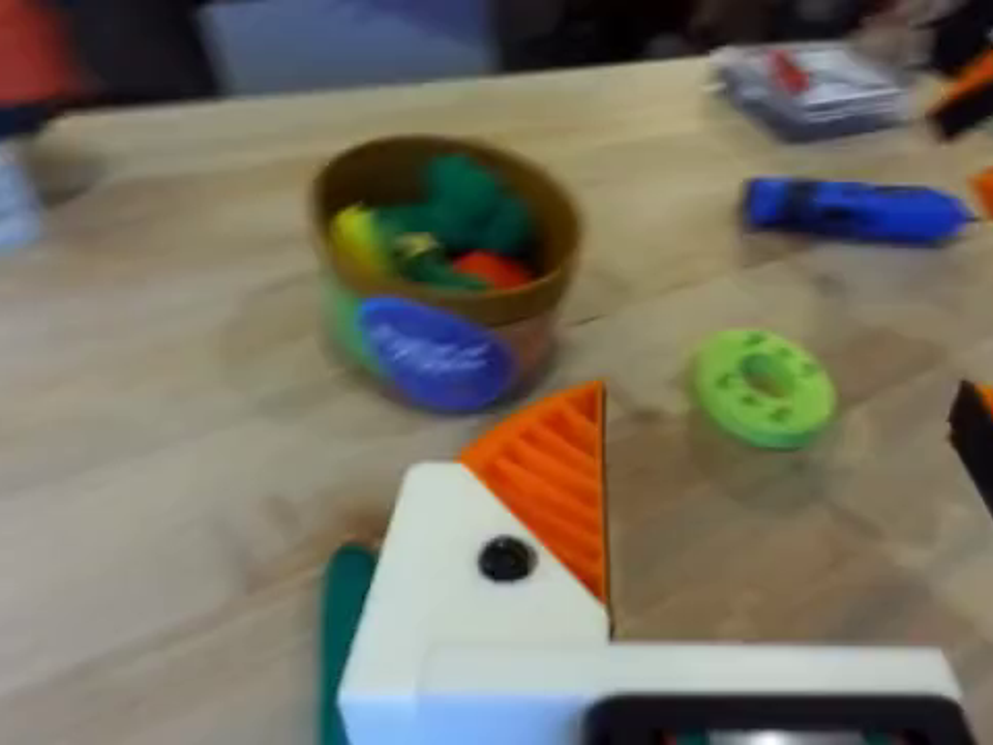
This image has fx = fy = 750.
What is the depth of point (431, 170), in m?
0.42
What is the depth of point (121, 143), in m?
0.51
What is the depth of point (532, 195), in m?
0.43
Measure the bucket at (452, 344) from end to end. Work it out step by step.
Physical span ≈ 15.4 cm
Opposite edges: (422, 406), (455, 139)
Span in pixels = √((455 - 422)² + (406 - 139)²) = 269 px
